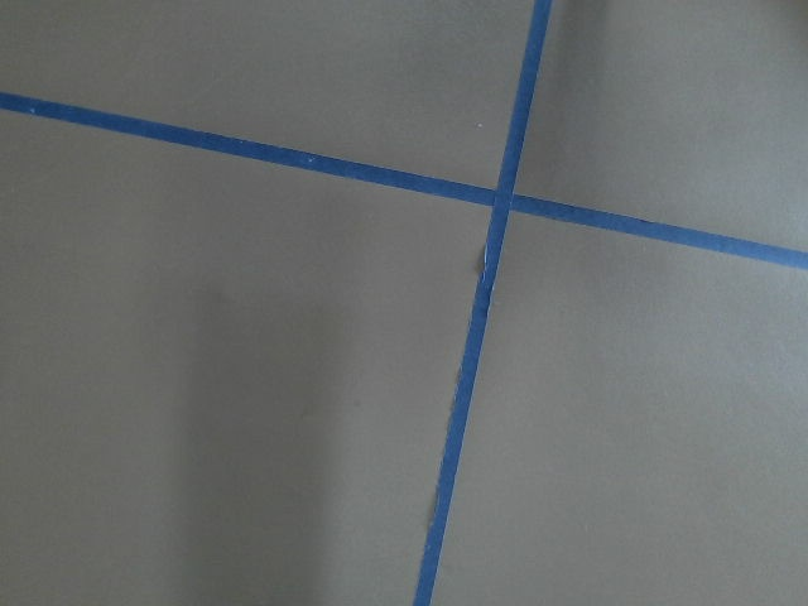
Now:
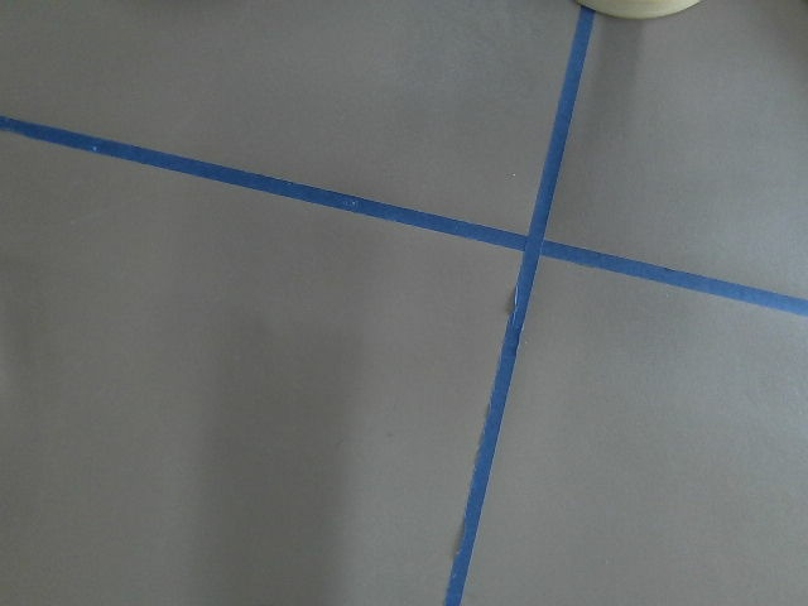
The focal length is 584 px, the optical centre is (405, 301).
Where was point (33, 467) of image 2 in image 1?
out of view
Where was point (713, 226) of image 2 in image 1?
[692, 174]
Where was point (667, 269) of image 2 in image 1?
[644, 221]
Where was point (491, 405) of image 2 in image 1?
[462, 370]
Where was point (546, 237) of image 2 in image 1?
[515, 191]
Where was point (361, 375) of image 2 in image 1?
[325, 343]
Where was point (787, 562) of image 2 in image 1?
[772, 522]
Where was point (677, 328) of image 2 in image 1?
[655, 283]
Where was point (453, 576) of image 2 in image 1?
[428, 547]
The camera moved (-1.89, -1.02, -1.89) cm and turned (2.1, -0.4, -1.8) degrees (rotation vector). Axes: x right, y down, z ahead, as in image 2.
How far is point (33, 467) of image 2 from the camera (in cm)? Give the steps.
Same point in image 1: out of view, so can't triangulate
Depth by eye ≈ 36.8 cm
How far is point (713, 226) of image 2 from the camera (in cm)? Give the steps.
Same point in image 1: (692, 174)
Lens distortion: small
With the camera's turn undone = (692, 174) rotated by (-2.1, 0.4, 1.8) degrees = (699, 205)
Parallax in y = 205 - 226 = -21 px
Pixels from centre = 205 - 301 = -96 px
Depth = (focal length × move down - pixels from centre × move ahead) / parallax = (584 × (-1.02) - (-96) × (-1.89)) / (-21) = (-595.68 - 181.44) / (-21) = -777.12 / (-21) = 37.0 cm
